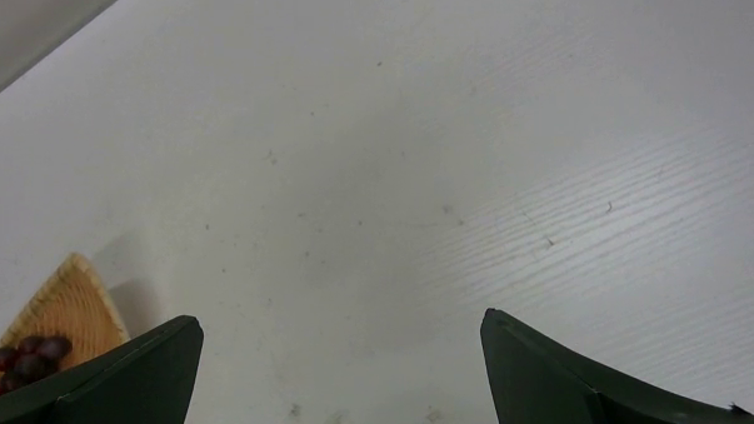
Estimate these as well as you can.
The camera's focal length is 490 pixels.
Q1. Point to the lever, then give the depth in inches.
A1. Not visible

